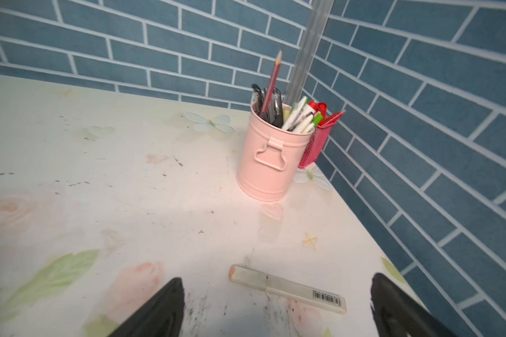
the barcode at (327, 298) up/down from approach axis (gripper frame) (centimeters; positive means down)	+12.2
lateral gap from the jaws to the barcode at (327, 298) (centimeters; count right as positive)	+6.0
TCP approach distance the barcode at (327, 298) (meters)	0.071
